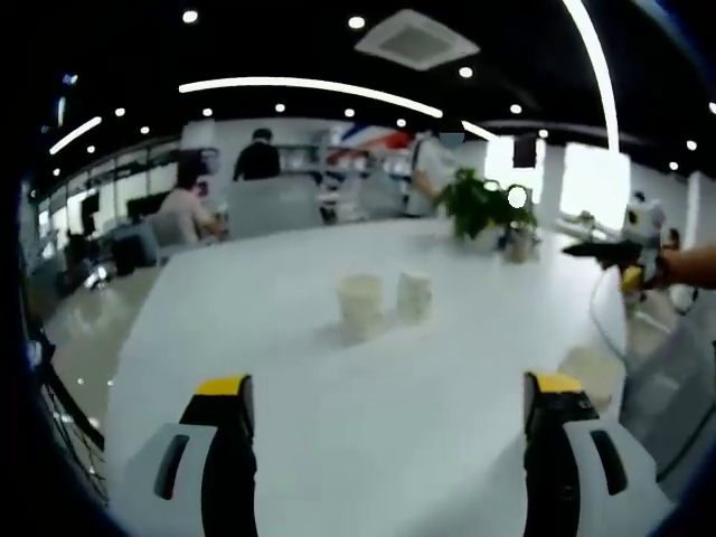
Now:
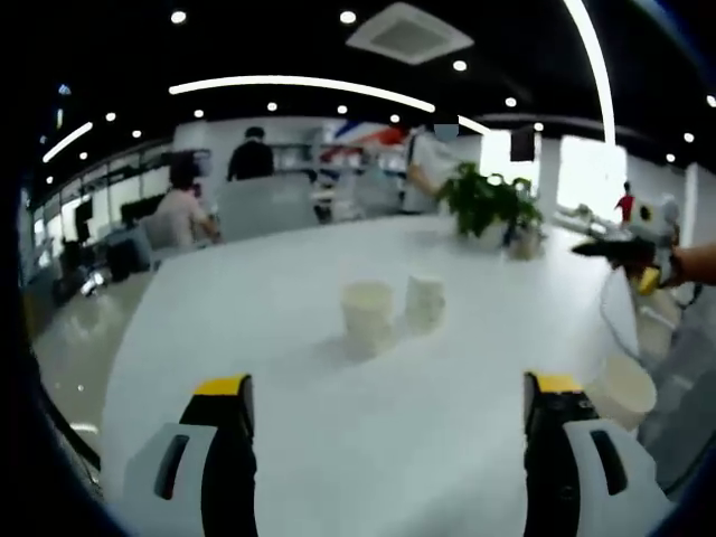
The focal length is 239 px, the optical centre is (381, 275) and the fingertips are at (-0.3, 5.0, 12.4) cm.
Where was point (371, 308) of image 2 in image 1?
[364, 297]
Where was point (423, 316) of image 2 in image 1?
[412, 308]
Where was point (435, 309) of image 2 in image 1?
[423, 302]
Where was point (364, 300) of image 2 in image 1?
[358, 291]
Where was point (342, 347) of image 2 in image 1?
[339, 334]
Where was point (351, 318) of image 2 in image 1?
[347, 307]
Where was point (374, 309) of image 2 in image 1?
[366, 299]
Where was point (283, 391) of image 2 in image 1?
[282, 380]
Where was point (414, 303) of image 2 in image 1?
[405, 297]
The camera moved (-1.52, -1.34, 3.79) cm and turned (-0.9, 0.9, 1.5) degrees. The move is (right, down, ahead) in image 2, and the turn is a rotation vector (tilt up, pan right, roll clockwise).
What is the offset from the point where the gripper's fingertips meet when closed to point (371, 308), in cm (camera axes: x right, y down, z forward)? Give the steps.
In image 1: (364, 297)
Lens distortion: small
Without the rotation = (364, 297) rotated by (0.9, -0.9, -1.5) degrees = (361, 294)
Shift in y = 294 - 308 = -14 px
Pixels from centre = 294 - 275 = 19 px
Depth = (focal length × move down - pixels from centre × move ahead) / shift = (239 × (-1.34) - 19 × 3.79) / (-14) = (-320.26 - 72.01) / (-14) = -392.27 / (-14) = 28.0 cm
Right of the camera = (x - centre x) × depth / focal length = (371 - 381) × 28.0 / 239 = -1.2 cm
Down from the camera = (y - centre y) × depth / focal length = (308 - 275) × 28.0 / 239 = 3.9 cm
From the fingertips = (right, down, depth) - fingertips = (-1.2, 3.9, 28.0) - (-0.3, 5.0, 12.4) = (-0.9, -1.1, 15.6) cm
Between the fingers? no
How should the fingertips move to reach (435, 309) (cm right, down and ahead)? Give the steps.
In image 1: (423, 302)
Lens distortion: small
Without the rotation = (423, 302) rotated by (0.9, -0.9, -1.5) degrees = (420, 297)
Shift in x = 420 - 435 = -15 px
Pixels from centre = 420 - 381 = 39 px
Depth = (focal length × move right - pixels from centre × move ahead) / shift = (239 × (-1.52) - 39 × 3.79) / (-15) = (-363.28 - 147.81) / (-15) = -511.09 / (-15) = 34.1 cm
Right of the camera ≈ 8.0 cm
Down from the camera ≈ 5.0 cm
From the fingertips = (right, down, depth) - fingertips = (8.0, 5.0, 34.1) - (-0.3, 5.0, 12.4) = (8.3, 0.0, 21.7) cm
Between the fingers? no
